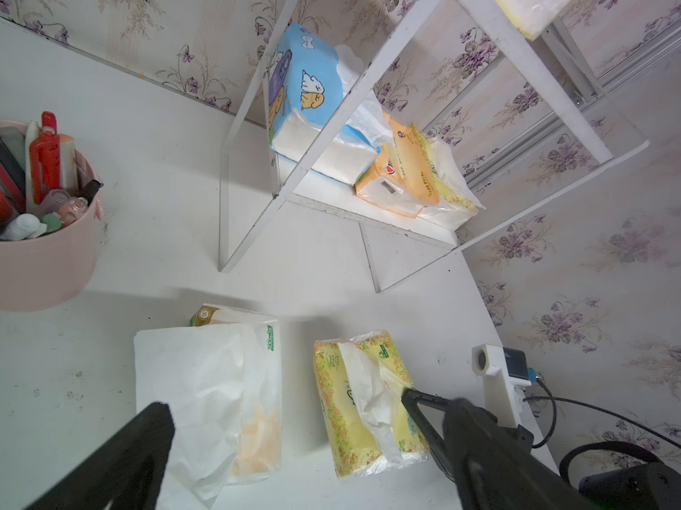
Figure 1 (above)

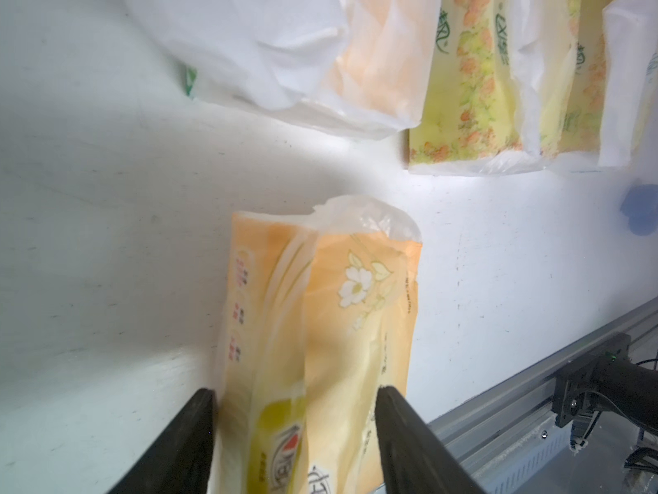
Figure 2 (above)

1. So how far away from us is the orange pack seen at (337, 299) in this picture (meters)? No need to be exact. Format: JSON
{"answer_m": 0.09}
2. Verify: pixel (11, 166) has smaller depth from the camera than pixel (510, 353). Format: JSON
{"answer": true}
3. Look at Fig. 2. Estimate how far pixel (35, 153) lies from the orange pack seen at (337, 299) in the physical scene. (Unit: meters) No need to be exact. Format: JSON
{"answer_m": 0.12}
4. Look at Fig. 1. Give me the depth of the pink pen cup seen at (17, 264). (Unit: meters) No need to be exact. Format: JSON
{"answer_m": 0.17}
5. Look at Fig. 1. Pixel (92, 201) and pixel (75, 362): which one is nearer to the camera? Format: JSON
{"answer": "pixel (92, 201)"}
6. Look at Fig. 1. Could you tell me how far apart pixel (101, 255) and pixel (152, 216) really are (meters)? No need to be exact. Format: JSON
{"answer_m": 0.07}
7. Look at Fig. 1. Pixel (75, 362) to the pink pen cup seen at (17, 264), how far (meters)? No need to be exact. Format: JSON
{"answer_m": 0.10}
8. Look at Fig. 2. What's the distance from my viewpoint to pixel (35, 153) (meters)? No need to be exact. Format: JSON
{"answer_m": 0.09}
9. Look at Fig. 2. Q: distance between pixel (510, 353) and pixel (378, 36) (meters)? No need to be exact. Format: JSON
{"answer_m": 0.30}
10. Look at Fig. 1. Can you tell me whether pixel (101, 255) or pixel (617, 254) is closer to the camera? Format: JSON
{"answer": "pixel (101, 255)"}
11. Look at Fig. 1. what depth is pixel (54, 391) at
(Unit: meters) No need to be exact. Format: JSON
{"answer_m": 0.21}
